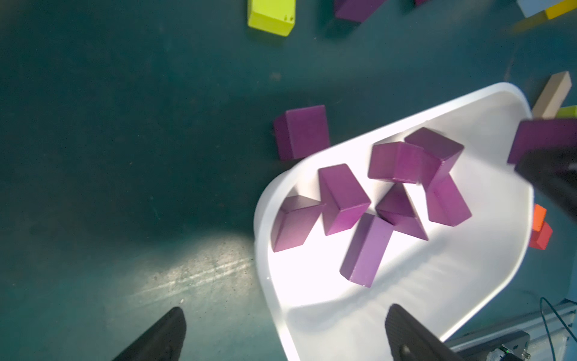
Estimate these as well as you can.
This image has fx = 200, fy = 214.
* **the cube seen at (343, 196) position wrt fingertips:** 4 cm to the right / 2 cm up / 8 cm forward.
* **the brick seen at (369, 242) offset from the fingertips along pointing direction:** 8 cm.
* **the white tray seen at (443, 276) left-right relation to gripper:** Right.
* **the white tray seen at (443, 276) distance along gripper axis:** 8 cm.
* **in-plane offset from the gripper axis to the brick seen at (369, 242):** 8 cm to the right / 3 cm down.
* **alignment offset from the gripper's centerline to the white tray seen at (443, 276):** 16 cm to the right / 7 cm down.
